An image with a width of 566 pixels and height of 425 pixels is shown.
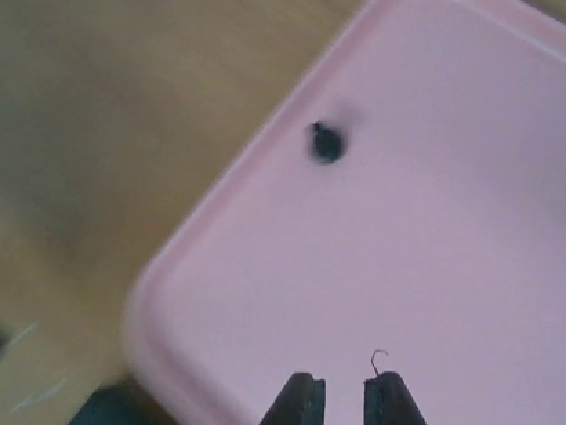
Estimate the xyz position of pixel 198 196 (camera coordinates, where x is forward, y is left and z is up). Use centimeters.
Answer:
(25.7, 3.9, 0.7)

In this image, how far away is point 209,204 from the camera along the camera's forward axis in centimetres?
24.2

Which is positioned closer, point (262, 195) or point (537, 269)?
point (537, 269)

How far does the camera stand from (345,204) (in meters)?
0.234

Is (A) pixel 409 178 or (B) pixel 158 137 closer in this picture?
(A) pixel 409 178

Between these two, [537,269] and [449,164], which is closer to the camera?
[537,269]

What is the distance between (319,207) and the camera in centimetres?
23.7

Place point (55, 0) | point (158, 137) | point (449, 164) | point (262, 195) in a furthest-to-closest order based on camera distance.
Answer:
point (55, 0)
point (158, 137)
point (262, 195)
point (449, 164)

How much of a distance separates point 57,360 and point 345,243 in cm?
14.3

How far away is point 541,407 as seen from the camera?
193mm

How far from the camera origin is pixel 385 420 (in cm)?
7.3

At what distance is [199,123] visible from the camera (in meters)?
0.267

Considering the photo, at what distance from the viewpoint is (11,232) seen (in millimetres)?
281

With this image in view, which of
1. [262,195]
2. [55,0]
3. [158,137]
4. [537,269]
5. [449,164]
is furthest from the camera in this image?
[55,0]

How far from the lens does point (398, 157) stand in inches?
9.13

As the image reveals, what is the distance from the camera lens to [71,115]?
0.948 ft

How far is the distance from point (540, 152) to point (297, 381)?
173mm

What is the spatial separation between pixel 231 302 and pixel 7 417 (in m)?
0.117

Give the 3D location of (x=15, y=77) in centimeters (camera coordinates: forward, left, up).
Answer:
(30.6, 14.3, 7.2)

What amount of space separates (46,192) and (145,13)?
0.347 ft

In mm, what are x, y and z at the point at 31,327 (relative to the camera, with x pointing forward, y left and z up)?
(265, 117, -54)

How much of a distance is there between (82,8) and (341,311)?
21.7 centimetres

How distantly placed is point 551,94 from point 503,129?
0.025 meters
